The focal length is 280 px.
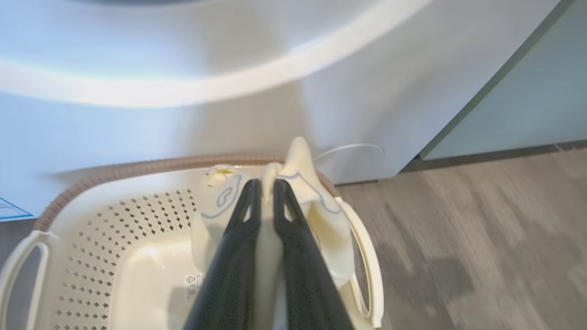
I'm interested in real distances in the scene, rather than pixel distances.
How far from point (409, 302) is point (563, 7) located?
365mm

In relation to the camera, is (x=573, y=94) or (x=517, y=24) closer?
(x=517, y=24)

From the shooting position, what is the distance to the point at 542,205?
0.510m

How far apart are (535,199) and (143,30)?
0.652 m

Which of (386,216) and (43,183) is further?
(386,216)

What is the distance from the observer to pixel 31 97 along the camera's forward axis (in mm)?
176

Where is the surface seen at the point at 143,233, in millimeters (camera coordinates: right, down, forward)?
(-189, 88, 334)

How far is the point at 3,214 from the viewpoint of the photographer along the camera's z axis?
323mm

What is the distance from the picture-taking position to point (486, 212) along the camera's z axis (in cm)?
48.4

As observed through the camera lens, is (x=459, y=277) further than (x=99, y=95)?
Yes

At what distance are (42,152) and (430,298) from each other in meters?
0.495

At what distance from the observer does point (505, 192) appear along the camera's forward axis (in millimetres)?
511

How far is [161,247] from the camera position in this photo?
355 millimetres

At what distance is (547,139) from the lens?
0.438 m

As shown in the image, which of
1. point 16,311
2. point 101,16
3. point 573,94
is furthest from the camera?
point 573,94

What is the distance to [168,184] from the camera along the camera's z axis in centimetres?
29.6

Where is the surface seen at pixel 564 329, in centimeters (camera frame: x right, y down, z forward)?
(38.5, 23.3, 40.7)

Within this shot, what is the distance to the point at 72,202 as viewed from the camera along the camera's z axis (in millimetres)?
257

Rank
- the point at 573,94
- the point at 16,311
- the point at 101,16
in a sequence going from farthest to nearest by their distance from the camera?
the point at 573,94
the point at 16,311
the point at 101,16

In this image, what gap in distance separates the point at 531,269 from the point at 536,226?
0.082 m

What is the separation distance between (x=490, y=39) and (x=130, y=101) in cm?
29.2

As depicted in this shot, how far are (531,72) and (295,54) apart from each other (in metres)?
0.240

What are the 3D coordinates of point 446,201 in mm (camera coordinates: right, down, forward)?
(253, 61, 480)
